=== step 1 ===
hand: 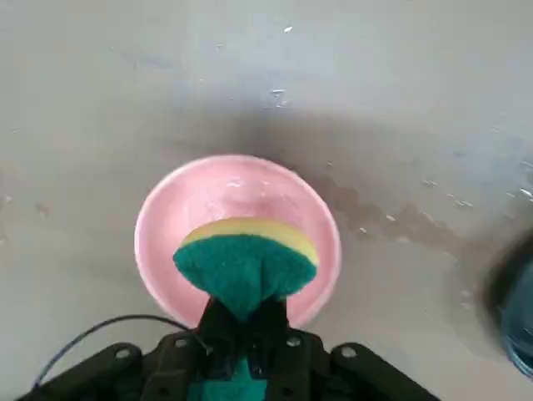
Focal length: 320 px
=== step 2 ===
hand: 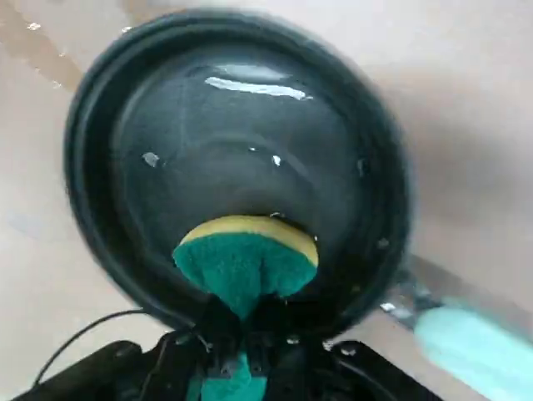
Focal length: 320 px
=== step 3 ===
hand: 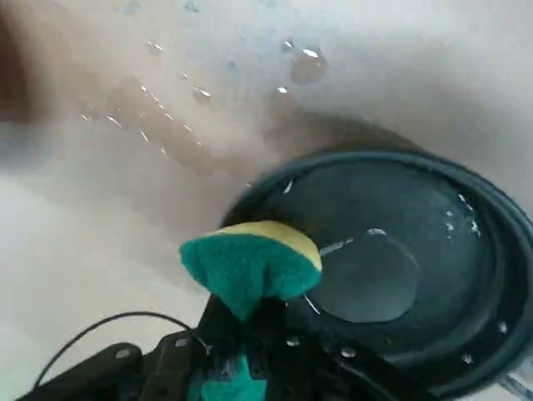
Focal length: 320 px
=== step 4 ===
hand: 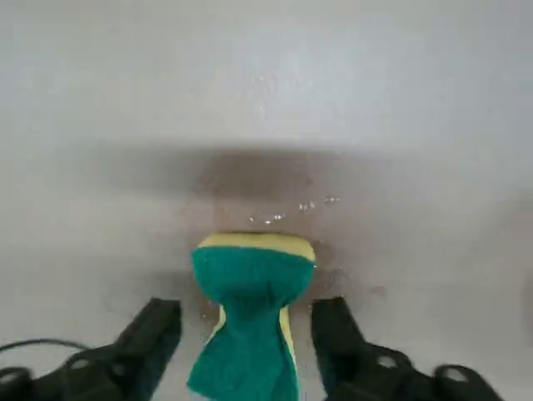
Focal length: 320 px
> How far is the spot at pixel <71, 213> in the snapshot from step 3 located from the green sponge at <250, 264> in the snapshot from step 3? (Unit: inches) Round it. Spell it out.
Seven inches
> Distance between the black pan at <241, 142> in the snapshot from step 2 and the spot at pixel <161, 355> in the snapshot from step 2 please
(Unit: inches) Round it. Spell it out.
Four inches
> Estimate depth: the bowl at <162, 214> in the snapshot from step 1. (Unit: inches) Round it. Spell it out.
Nine inches
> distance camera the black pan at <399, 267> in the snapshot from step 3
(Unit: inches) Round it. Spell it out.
Seven inches
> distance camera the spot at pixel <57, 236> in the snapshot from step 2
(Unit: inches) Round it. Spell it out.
Nine inches
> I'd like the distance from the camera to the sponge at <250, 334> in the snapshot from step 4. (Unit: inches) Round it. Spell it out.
Seven inches
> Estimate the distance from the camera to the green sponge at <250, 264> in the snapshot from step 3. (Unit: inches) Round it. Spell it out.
Five inches
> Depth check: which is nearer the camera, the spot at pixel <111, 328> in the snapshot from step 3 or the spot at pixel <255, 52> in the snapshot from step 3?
The spot at pixel <255, 52> in the snapshot from step 3
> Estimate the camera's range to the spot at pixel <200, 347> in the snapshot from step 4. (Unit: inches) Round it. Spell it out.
Nine inches
